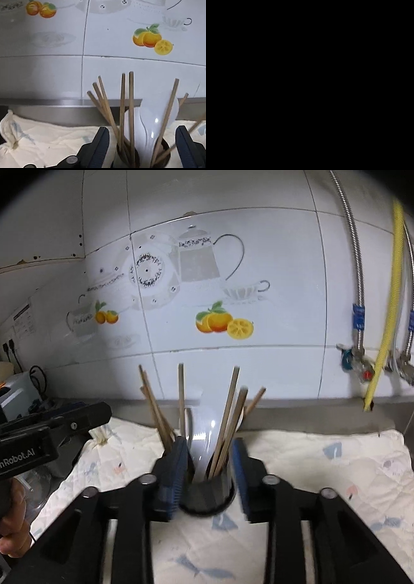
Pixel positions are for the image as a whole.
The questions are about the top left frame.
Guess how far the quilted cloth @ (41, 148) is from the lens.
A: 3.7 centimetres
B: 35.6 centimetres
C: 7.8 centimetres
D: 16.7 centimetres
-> B
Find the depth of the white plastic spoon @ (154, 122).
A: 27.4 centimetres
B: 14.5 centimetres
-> A
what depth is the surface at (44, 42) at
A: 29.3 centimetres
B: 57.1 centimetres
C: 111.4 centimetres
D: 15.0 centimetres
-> A
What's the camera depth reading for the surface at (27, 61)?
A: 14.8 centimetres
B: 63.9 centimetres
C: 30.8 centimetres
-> C
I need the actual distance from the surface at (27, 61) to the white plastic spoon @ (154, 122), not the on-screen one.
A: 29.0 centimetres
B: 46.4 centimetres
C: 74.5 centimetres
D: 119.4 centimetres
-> A
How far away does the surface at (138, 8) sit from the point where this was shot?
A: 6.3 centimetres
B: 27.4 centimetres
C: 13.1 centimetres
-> B
